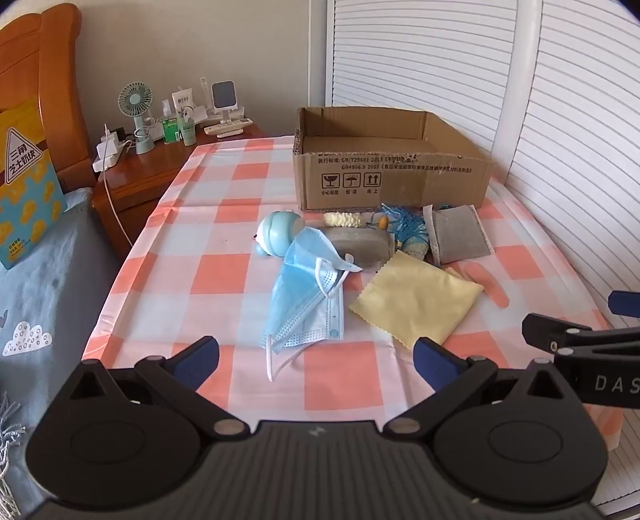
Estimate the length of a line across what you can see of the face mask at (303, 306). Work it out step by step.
True size ≈ 6.1 cm
Edges: (271, 298), (343, 318)
Size in pixels = √((343 - 271)² + (318 - 298)²) = 75 px
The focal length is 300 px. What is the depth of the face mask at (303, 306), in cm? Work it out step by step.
Depth = focal length · true size / size in pixels = 300 · 6.1 / 75 = 24.4 cm
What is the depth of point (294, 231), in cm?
27.9
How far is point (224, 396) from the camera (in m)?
0.198
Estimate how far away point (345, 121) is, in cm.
51.0
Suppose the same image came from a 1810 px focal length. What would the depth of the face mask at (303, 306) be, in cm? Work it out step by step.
Depth = focal length · true size / size in pixels = 1810 · 6.1 / 75 = 147.2 cm
